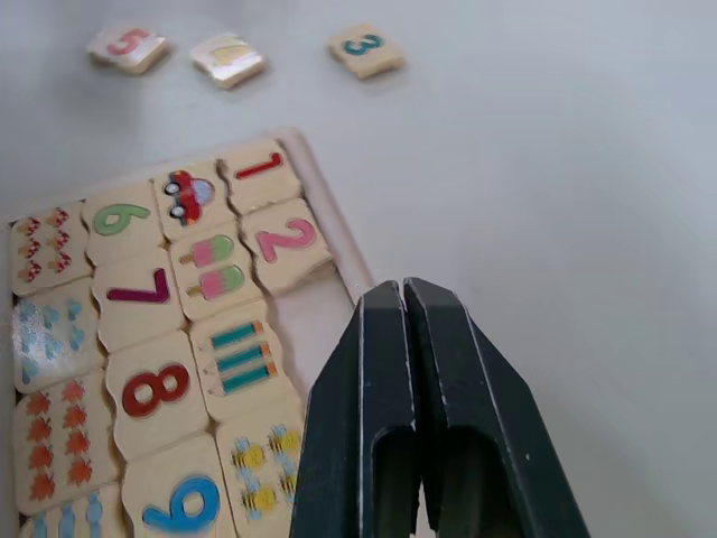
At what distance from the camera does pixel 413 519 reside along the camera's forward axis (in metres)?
0.066

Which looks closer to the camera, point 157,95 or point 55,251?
point 55,251

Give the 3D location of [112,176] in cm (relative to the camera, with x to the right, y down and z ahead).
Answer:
(-10.6, -3.9, 18.9)

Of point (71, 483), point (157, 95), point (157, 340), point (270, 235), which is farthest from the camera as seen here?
point (157, 95)

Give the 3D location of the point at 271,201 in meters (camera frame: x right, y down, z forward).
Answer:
(-0.035, -0.026, 0.176)

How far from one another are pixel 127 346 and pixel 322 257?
0.073 metres

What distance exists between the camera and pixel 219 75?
214 mm

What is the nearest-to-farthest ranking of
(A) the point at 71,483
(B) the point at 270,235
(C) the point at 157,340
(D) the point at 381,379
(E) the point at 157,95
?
(D) the point at 381,379 < (A) the point at 71,483 < (C) the point at 157,340 < (B) the point at 270,235 < (E) the point at 157,95

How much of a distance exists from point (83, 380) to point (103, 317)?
0.072ft

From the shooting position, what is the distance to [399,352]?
0.069m

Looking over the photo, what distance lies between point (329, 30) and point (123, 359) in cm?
19.5

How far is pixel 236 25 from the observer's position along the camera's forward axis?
0.241 metres

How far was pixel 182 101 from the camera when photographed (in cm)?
21.2

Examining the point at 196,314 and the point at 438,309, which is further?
the point at 196,314

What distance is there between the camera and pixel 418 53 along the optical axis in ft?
0.749

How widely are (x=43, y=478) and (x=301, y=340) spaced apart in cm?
8.5

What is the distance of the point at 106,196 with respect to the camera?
0.180 metres

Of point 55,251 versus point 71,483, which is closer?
point 71,483

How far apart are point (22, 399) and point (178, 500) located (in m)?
0.063

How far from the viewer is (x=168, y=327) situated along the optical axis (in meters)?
0.151

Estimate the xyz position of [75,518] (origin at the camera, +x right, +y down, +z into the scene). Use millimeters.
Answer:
(-79, 71, 122)

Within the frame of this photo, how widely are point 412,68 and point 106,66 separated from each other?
0.158 meters

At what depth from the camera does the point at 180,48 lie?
9.13 inches
